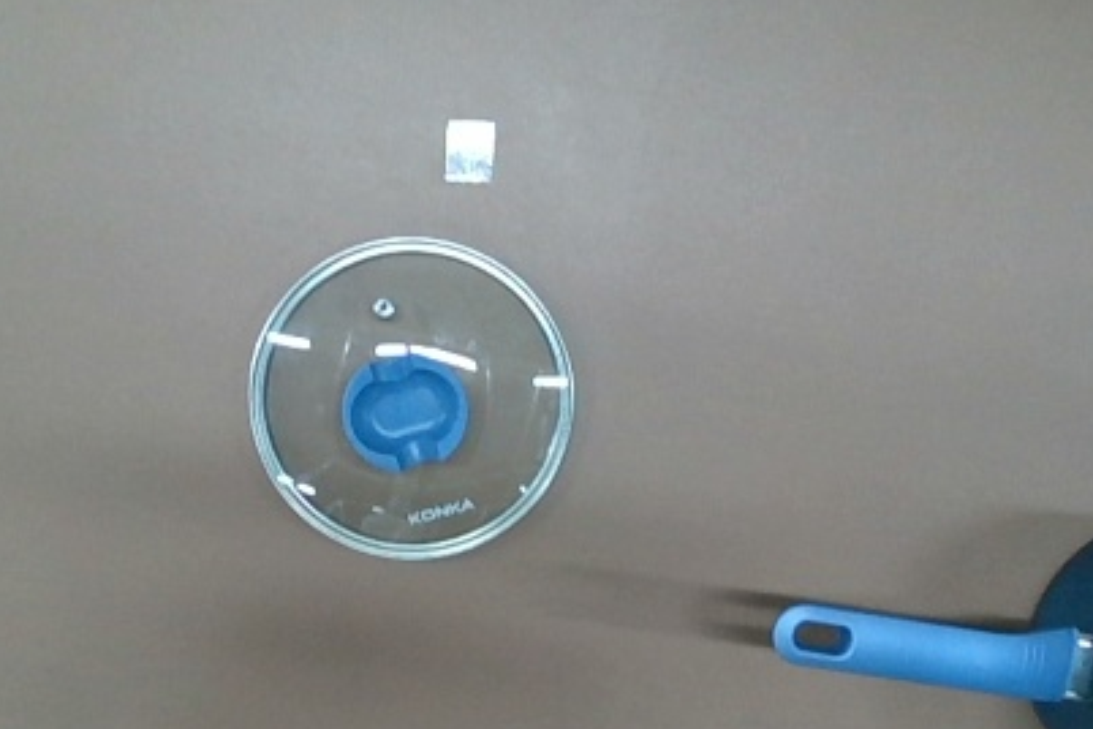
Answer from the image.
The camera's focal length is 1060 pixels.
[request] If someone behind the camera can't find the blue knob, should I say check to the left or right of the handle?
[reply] left
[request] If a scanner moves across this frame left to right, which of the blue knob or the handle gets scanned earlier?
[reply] the blue knob
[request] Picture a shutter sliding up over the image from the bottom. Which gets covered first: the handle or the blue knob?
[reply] the handle
